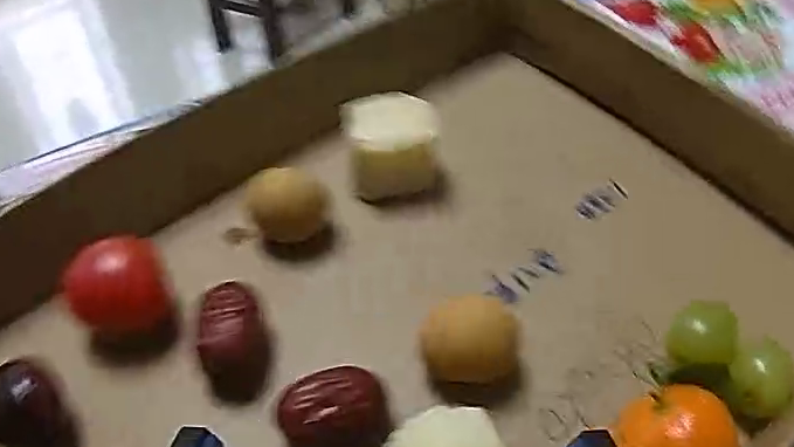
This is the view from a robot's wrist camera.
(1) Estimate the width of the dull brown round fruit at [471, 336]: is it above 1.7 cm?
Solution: yes
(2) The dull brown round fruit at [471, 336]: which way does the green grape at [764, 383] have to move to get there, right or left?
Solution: left
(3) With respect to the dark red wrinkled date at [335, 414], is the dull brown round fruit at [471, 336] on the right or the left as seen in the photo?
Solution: right
